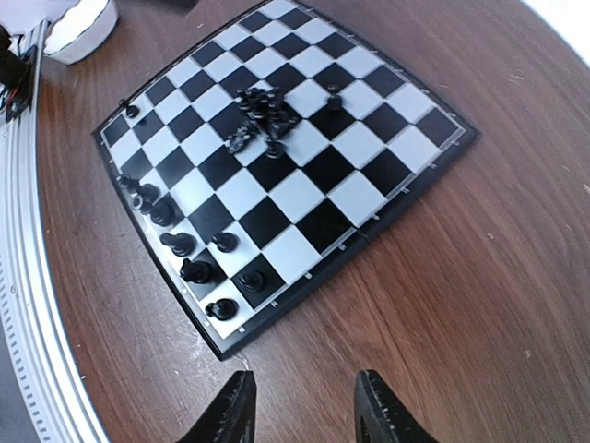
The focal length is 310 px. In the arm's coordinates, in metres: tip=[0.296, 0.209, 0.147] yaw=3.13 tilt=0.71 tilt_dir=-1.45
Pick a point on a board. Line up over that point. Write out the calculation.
Board: at (301, 209)
Where the gripper would land: (324, 344)
Offset right in the picture ~ -0.014 m
Offset up in the picture ~ 0.100 m
Picture right, in the arm's axes = (cos(yaw), sin(yaw)) = (cos(3.13), sin(3.13)) = (-1.000, 0.012)
Picture up, in the arm's axes = (-sin(yaw), cos(yaw)) = (-0.012, -1.000)
Move = offset right * picture right + offset up * picture up = -0.014 * (-1.000, 0.012) + 0.100 * (-0.012, -1.000) = (0.013, -0.100) m
Goal = tip + move = (0.296, 0.209) + (0.013, -0.100) = (0.309, 0.109) m
Length of the move = sqrt(0.013**2 + (-0.100)**2) = 0.101 m
Lined up already (within 0.02 m)? 0.101 >= 0.02, so no
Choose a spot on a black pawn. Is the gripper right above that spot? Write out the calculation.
Black pawn: at (182, 244)
Where the gripper would land: (324, 344)
Offset right in the picture ~ -0.107 m
Offset up in the picture ~ 0.076 m
Picture right, in the arm's axes = (cos(yaw), sin(yaw)) = (cos(3.13), sin(3.13)) = (-1.000, 0.012)
Picture up, in the arm's axes = (-sin(yaw), cos(yaw)) = (-0.012, -1.000)
Move = offset right * picture right + offset up * picture up = -0.107 * (-1.000, 0.012) + 0.076 * (-0.012, -1.000) = (0.106, -0.077) m
Goal = tip + move = (0.296, 0.209) + (0.106, -0.077) = (0.402, 0.132) m
Length of the move = sqrt(0.106**2 + (-0.077)**2) = 0.131 m
Lined up (within 0.02 m)? 0.131 >= 0.02, so no
